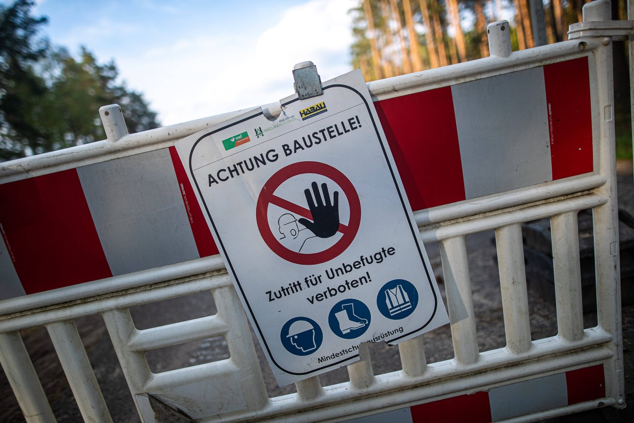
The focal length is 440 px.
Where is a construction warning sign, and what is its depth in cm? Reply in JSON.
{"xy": [315, 228], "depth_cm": 92.6}
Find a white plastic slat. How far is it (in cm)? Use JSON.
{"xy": [566, 275], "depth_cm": 99.6}
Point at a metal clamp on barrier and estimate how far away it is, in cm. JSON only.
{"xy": [307, 81], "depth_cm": 88.7}
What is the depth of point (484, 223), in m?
0.96
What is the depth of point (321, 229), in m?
0.93
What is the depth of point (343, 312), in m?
0.95
